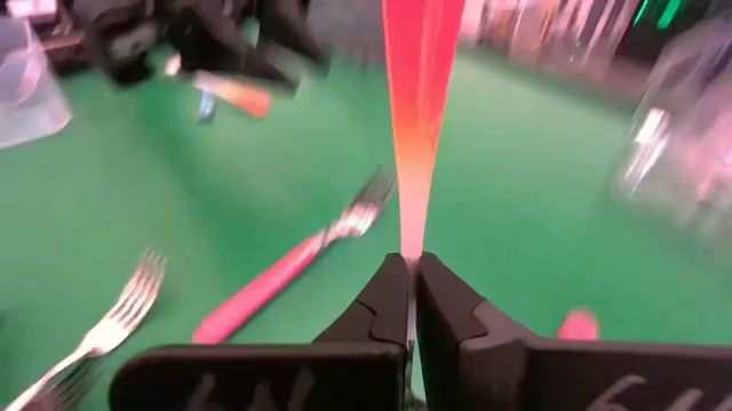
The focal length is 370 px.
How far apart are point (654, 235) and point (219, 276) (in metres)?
0.352

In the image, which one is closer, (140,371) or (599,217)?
(140,371)

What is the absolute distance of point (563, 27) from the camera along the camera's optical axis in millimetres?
2588

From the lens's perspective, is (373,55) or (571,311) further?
(373,55)

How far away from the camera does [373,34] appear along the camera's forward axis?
0.472m

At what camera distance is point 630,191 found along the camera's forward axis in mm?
341

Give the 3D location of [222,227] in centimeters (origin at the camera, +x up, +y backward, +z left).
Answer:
(-1.8, -30.8, 12.5)

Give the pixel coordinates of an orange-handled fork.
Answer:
(416, 126)

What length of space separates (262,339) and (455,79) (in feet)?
1.329

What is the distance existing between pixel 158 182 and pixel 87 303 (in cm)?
12.7

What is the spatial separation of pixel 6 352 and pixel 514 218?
374 mm

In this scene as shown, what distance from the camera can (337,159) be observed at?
0.375 meters

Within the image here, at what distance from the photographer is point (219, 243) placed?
29.7 cm

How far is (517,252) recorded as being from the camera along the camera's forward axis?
0.293 meters

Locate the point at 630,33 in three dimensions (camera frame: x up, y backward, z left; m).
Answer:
(1.082, -2.292, -1.617)

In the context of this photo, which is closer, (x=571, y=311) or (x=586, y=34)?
(x=571, y=311)

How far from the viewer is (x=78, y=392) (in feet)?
0.701

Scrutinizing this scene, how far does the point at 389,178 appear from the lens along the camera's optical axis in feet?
1.169
